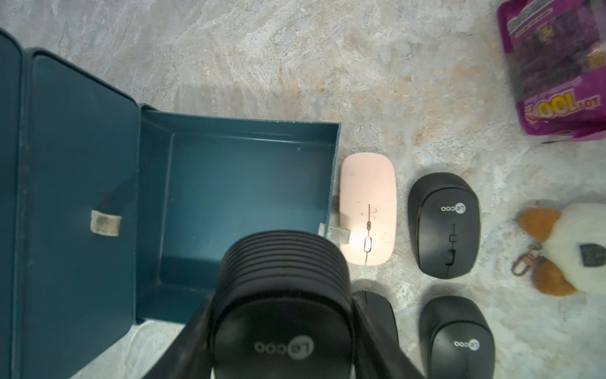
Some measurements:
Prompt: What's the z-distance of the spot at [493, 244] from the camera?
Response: 22.2 centimeters.

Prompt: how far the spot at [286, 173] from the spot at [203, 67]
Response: 16.3 centimeters.

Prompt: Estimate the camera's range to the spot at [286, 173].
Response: 25.0 centimeters.

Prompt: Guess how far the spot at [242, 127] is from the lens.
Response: 22.7 centimeters.

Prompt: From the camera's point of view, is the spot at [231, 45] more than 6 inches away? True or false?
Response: True.

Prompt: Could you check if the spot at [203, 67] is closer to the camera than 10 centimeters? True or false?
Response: False.

